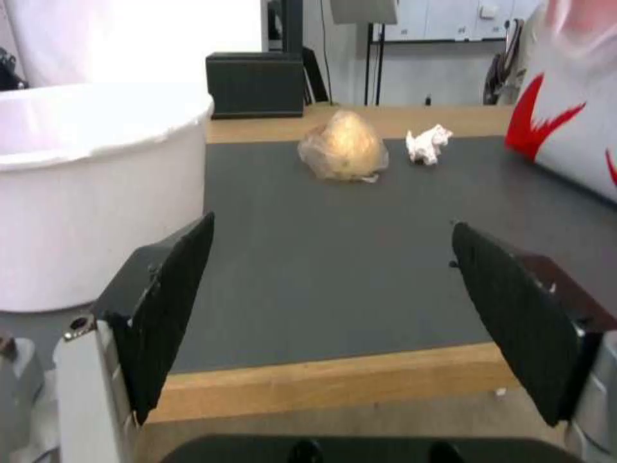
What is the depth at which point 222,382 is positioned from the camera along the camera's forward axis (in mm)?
191

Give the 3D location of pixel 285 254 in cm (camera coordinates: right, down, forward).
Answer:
(-1.9, 1.6, 28.4)

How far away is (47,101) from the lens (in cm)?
33.0

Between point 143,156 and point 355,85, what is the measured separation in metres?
3.225

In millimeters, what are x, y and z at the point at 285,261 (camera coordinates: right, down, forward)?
(-20, 20, 278)

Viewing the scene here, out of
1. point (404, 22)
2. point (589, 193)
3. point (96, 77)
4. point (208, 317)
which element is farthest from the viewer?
point (404, 22)

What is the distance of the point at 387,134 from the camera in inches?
23.47

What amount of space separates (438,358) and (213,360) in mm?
146

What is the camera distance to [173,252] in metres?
0.097

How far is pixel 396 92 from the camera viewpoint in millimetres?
3306

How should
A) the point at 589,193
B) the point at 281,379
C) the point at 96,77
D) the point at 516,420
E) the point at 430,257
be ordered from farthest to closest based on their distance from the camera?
the point at 516,420
the point at 96,77
the point at 589,193
the point at 430,257
the point at 281,379

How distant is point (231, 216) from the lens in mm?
336

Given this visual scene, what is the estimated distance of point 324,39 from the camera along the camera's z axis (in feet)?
9.796

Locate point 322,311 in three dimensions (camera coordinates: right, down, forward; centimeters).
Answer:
(1.2, 4.5, 23.2)

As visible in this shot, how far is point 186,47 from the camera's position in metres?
0.746

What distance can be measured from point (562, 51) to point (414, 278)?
0.946ft

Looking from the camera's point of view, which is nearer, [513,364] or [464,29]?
[513,364]

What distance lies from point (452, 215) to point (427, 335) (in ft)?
0.535

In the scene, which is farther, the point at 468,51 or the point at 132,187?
the point at 468,51

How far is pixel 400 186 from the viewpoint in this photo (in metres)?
0.398

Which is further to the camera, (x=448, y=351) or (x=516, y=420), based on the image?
(x=516, y=420)

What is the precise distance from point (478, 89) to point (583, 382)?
3954 mm

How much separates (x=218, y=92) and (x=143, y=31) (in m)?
0.253
